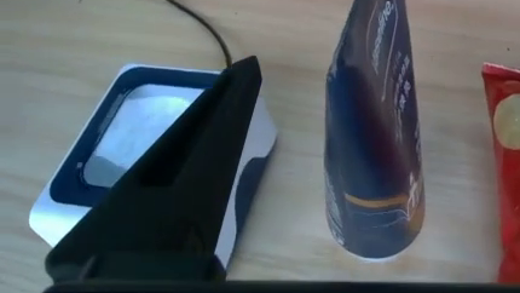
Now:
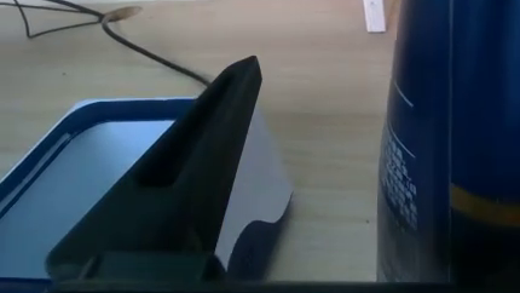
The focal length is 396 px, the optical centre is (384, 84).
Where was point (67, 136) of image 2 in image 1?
[121, 95]
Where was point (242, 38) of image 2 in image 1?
out of view
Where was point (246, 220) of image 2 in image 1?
[246, 160]
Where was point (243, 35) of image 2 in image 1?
out of view
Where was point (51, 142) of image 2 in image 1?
[110, 98]
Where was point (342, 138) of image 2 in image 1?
[316, 91]
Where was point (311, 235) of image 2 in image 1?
[289, 164]
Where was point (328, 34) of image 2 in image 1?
out of view
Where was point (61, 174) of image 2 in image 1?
[123, 124]
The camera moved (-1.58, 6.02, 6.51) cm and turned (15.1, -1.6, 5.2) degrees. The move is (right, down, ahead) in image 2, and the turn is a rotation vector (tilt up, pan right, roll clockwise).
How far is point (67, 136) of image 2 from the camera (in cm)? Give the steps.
Match in image 1: (121, 95)
Lens distortion: small
Without the rotation = (121, 95) rotated by (-15.1, 1.6, -5.2) degrees = (131, 226)
Disparity in y = 226 − 136 = 90 px
Pixels from centre = 226 − 84 = 142 px
Depth = (focal length × move down − pixels from centre × move ahead) ÷ disparity = (396 × 6.02 − 142 × 6.51) ÷ 90 = (2383.92 − 924.42) ÷ 90 = 1459.5 ÷ 90 = 16.2 cm
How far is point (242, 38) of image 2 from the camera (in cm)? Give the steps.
Match in image 1: out of view, so can't triangulate
Depth by eye ≈ 37.5 cm
